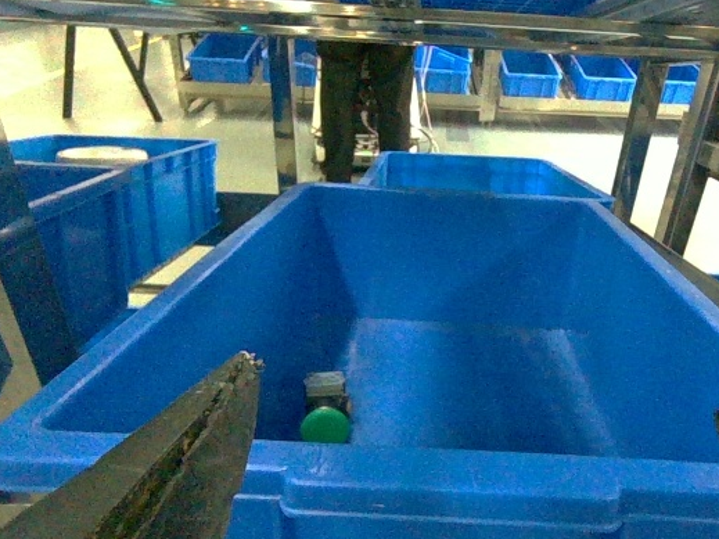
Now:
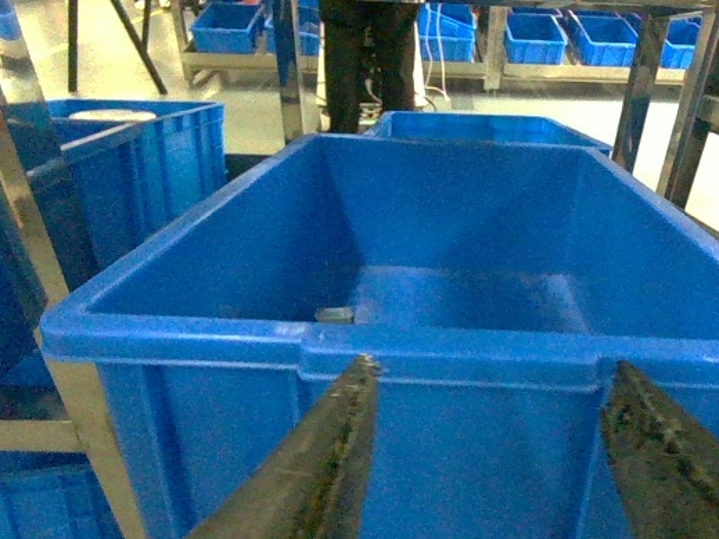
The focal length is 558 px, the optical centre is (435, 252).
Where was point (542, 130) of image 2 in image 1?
[540, 173]
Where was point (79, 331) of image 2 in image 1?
[31, 457]
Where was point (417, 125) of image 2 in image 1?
[413, 166]
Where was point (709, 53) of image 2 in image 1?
[709, 98]
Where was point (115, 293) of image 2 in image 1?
[78, 398]
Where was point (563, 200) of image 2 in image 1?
[563, 253]
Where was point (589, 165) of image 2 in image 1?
[590, 220]
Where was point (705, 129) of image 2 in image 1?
[704, 175]
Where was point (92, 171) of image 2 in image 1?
[74, 221]
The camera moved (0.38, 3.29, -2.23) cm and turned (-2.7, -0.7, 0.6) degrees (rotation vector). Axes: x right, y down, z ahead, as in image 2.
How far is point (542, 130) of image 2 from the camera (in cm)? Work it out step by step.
In image 1: (540, 173)
Lens distortion: small
Without the rotation = (540, 173) rotated by (2.7, 0.7, -0.6) degrees = (547, 145)
Shift in y = 145 - 130 = 15 px
Pixels from centre = 145 - 252 = -107 px
Depth = (focal length · move down - pixels from centre · move ahead) / shift = (558 · 3.29 - (-107) · (-2.23)) / 15 = (1835.82 - 238.61) / 15 = 1597.21 / 15 = 106.5 cm
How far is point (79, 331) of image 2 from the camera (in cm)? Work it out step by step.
In image 1: (31, 457)
Lens distortion: small
Without the rotation = (31, 457) rotated by (2.7, 0.7, -0.6) degrees = (50, 430)
Shift in y = 430 - 331 = 99 px
Pixels from centre = 430 - 252 = 178 px
Depth = (focal length · move down - pixels from centre · move ahead) / shift = (558 · 3.29 - 178 · (-2.23)) / 99 = (1835.82 - (-396.94)) / 99 = 2232.76 / 99 = 22.6 cm
